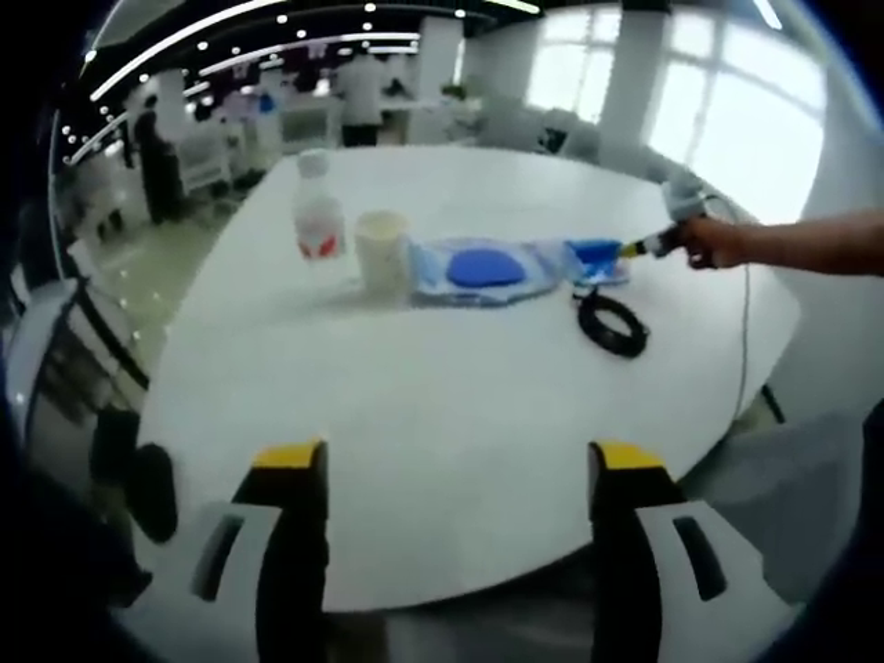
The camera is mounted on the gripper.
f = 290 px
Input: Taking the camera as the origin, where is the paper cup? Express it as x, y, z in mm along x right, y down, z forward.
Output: (-81, -107, 315)
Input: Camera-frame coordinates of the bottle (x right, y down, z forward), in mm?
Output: (-135, -118, 255)
